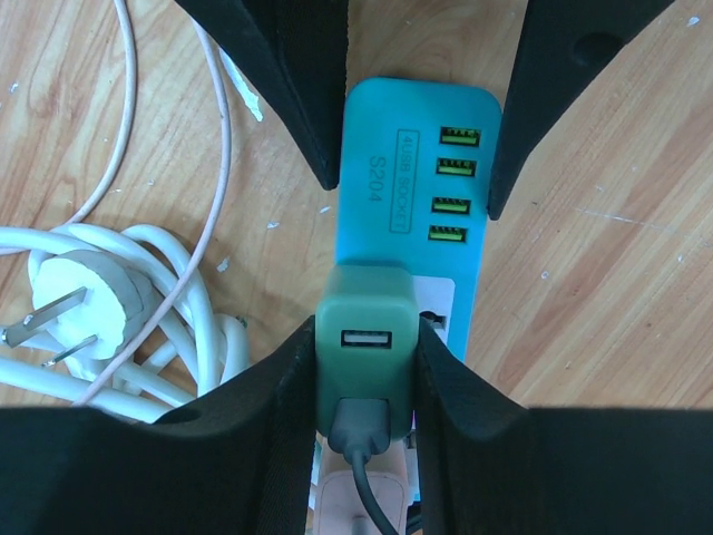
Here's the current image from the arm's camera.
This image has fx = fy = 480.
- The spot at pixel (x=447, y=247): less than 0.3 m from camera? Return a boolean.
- true
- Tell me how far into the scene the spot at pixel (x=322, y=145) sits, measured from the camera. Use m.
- That's 0.14 m.
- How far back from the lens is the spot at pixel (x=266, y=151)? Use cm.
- Approximately 18 cm.
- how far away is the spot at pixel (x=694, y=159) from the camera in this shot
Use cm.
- About 17 cm.
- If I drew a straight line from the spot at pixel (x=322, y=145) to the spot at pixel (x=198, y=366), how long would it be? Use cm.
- Roughly 9 cm.
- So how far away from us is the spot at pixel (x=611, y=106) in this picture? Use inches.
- Depth: 7 in.
